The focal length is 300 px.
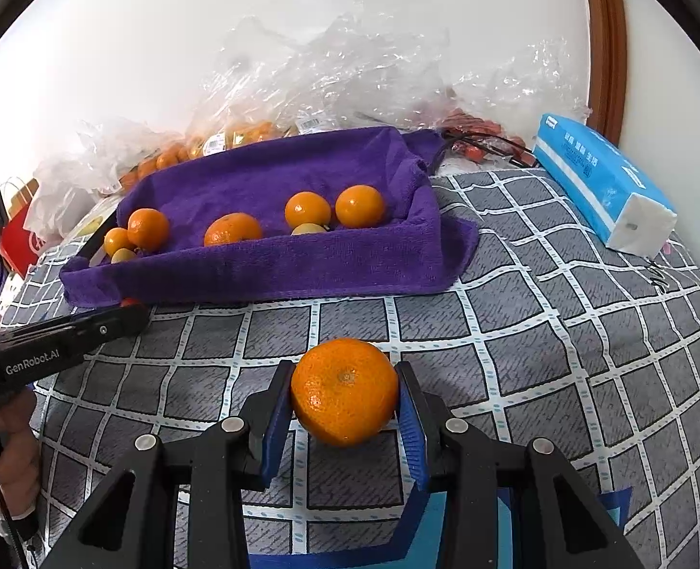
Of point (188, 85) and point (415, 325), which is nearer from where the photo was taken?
point (415, 325)

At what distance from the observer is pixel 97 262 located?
23.0 centimetres

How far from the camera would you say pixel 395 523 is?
8.3 centimetres

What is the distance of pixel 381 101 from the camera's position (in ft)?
0.98

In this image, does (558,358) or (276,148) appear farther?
(276,148)

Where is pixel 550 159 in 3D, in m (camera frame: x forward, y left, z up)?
(0.230, -0.202, 0.127)

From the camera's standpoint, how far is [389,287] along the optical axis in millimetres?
165

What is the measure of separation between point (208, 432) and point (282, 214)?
0.20 metres

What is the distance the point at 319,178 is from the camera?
0.922 feet

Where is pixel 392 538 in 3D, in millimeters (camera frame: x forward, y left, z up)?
(78, -16, -92)

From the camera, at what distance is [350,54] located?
0.891 feet

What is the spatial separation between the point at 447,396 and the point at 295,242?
0.11m

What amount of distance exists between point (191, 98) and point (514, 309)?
0.58m

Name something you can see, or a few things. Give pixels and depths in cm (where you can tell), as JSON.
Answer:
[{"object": "red paper bag", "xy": [21, 245]}, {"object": "tray", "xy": [291, 264], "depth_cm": 16.4}, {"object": "blue tissue pack", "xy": [604, 187]}]

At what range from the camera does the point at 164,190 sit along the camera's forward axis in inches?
12.45

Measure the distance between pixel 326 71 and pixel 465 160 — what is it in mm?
205

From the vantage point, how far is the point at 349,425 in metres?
0.09

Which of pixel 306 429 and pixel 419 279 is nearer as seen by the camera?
pixel 306 429
